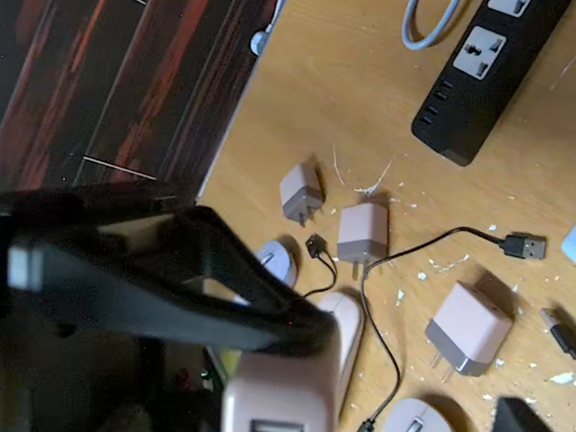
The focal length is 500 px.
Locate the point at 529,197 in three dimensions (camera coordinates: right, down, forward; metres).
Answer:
(0.171, -0.013, 0.345)

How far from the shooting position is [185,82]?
2.476 ft

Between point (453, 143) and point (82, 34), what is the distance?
531 millimetres

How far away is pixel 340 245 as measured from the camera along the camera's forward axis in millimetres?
448

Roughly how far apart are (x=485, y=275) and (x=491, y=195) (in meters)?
0.055

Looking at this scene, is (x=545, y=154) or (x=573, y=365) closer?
(x=573, y=365)

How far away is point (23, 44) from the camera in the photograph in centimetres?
63.6

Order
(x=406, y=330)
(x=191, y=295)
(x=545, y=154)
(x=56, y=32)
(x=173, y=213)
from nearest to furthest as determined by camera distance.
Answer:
(x=191, y=295), (x=173, y=213), (x=545, y=154), (x=406, y=330), (x=56, y=32)

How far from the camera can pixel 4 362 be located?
15.8 centimetres

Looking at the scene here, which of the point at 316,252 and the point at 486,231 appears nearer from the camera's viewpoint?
the point at 486,231

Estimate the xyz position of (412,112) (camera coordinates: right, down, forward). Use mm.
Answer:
(117, -91, 448)

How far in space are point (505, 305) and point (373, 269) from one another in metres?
0.126

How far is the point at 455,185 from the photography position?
397 millimetres

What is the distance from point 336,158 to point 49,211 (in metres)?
0.387

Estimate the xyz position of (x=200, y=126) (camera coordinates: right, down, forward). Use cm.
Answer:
(-14.1, -14.0, 80.1)

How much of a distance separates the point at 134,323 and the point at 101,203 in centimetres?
4.9

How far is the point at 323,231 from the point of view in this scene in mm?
512

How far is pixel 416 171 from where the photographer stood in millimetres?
431

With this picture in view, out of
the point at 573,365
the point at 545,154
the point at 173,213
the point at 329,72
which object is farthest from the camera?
the point at 329,72

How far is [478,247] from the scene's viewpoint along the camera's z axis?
370 millimetres

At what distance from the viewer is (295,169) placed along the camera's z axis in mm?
530

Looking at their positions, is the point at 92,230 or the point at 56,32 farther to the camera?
the point at 56,32

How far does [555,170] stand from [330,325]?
26.6 centimetres
